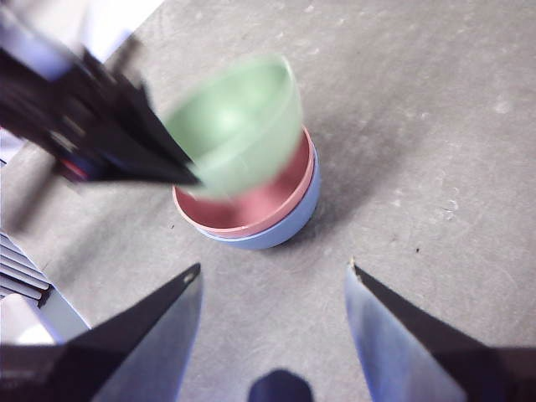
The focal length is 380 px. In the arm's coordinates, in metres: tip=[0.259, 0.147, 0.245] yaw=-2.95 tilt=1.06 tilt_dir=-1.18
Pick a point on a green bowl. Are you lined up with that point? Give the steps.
Green bowl: at (237, 127)
Spot straight below the gripper: (364, 397)
Offset right in the image ~ -0.085 m
Offset up in the image ~ 0.242 m
Image right, in the arm's axes = (cos(yaw), sin(yaw)) = (cos(-2.95), sin(-2.95)) = (-0.982, -0.190)
Image up, in the arm's axes = (-sin(yaw), cos(yaw)) = (0.190, -0.982)
Move = offset right * image right + offset up * image up = -0.085 * (-0.982, -0.190) + 0.242 * (0.190, -0.982) = (0.129, -0.221) m
Target = tip + move = (0.259, 0.147) + (0.129, -0.221) = (0.388, -0.074) m
Distance to move = sqrt(0.129**2 + (-0.221)**2) = 0.256 m
Lined up (within 0.02 m)? 0.256 >= 0.02, so no
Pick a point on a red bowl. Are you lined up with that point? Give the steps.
Red bowl: at (248, 213)
Spot straight below the gripper: (364, 397)
Offset right in the image ~ -0.103 m
Offset up in the image ~ 0.192 m
Image right, in the arm's axes = (cos(yaw), sin(yaw)) = (cos(-2.95), sin(-2.95)) = (-0.982, -0.190)
Image up, in the arm's axes = (-sin(yaw), cos(yaw)) = (0.190, -0.982)
Move = offset right * image right + offset up * image up = -0.103 * (-0.982, -0.190) + 0.192 * (0.190, -0.982) = (0.138, -0.169) m
Target = tip + move = (0.259, 0.147) + (0.138, -0.169) = (0.397, -0.022) m
Distance to move = sqrt(0.138**2 + (-0.169)**2) = 0.218 m
Lined up (within 0.02 m)? 0.218 >= 0.02, so no
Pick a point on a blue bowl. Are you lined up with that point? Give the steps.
Blue bowl: at (276, 234)
Spot straight below the gripper: (364, 397)
Offset right in the image ~ -0.054 m
Offset up in the image ~ 0.127 m
Image right, in the arm's axes = (cos(yaw), sin(yaw)) = (cos(-2.95), sin(-2.95)) = (-0.982, -0.190)
Image up, in the arm's axes = (-sin(yaw), cos(yaw)) = (0.190, -0.982)
Move = offset right * image right + offset up * image up = -0.054 * (-0.982, -0.190) + 0.127 * (0.190, -0.982) = (0.077, -0.114) m
Target = tip + move = (0.259, 0.147) + (0.077, -0.114) = (0.336, 0.033) m
Distance to move = sqrt(0.077**2 + (-0.114)**2) = 0.138 m
Lined up (within 0.02 m)? 0.138 >= 0.02, so no
